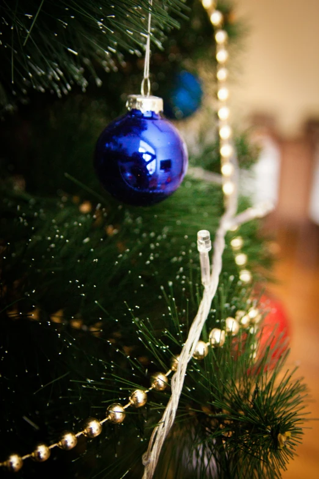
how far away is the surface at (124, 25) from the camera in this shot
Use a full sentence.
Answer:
The camera sees the surface at (124, 25) at a depth of 9.6 in.
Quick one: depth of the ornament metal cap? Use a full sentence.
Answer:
Seen from the camera, the ornament metal cap lies at a depth of 10.0 in.
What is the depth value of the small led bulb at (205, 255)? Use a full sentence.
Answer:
The camera sees the small led bulb at (205, 255) at a depth of 9.7 in.
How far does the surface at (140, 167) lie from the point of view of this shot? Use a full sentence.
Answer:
From where the picture was taken, the surface at (140, 167) is about 9.9 in away.
